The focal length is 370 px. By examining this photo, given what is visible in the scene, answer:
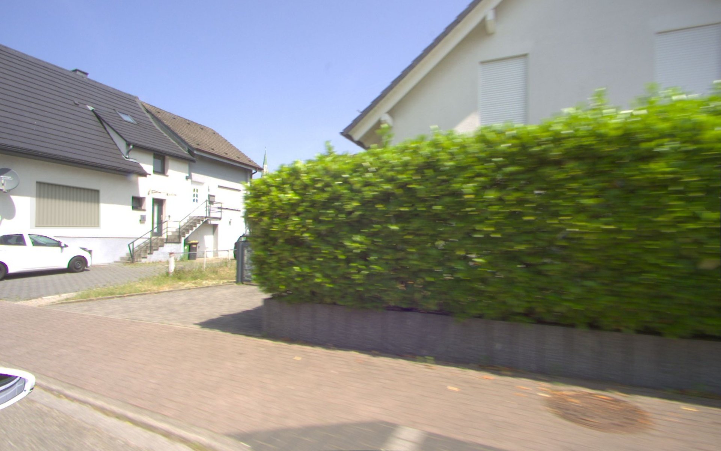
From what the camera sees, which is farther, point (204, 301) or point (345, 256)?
point (204, 301)

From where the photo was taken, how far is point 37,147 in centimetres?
1398

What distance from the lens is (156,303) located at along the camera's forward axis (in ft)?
26.4

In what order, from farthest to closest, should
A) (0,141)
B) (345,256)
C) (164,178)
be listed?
(164,178) > (0,141) > (345,256)

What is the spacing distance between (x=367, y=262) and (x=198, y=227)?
67.7 ft

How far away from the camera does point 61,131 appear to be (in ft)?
52.2

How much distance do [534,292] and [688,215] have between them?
142 centimetres

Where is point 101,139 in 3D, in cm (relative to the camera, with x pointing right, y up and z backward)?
(-1238, 424, -1756)

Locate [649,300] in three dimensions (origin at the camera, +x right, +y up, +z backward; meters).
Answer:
(2.69, -0.61, -3.44)

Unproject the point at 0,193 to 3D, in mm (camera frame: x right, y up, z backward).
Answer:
(-13359, 1389, -13645)

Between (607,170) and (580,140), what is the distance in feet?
1.17

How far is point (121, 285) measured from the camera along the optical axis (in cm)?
1012

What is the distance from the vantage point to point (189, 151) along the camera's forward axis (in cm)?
2172

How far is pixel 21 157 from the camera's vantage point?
14.2m

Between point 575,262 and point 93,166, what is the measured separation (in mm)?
19121

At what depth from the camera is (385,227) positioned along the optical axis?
14.5 feet

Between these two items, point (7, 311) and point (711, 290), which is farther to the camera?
point (7, 311)

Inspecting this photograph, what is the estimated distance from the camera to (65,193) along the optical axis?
15913 millimetres

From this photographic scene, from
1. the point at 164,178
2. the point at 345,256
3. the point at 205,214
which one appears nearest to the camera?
the point at 345,256

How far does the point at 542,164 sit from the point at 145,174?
1918 centimetres

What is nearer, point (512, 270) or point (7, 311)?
point (512, 270)

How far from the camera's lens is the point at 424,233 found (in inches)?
167

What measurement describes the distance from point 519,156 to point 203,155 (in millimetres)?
22614
